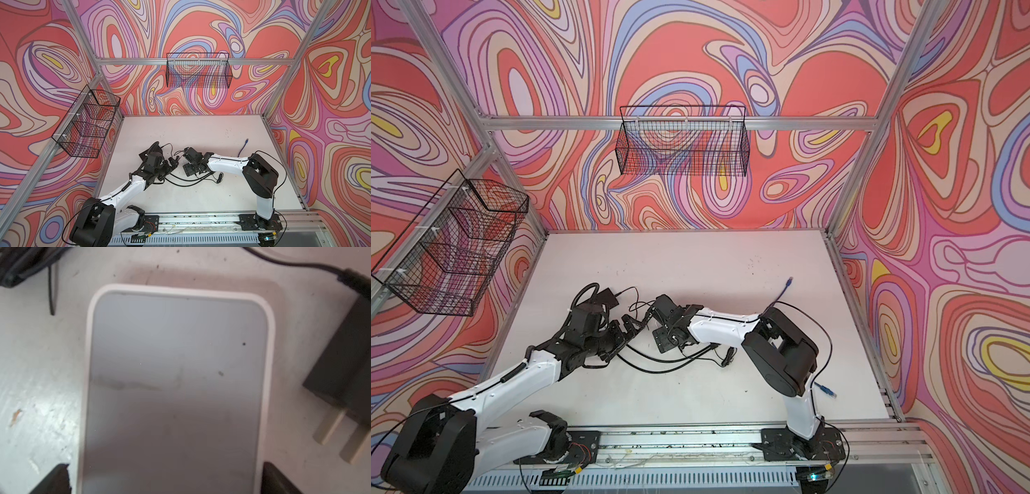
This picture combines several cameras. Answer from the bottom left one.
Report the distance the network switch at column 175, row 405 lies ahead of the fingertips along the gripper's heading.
Something like 0.7 centimeters.
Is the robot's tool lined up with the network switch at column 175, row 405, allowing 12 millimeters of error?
no
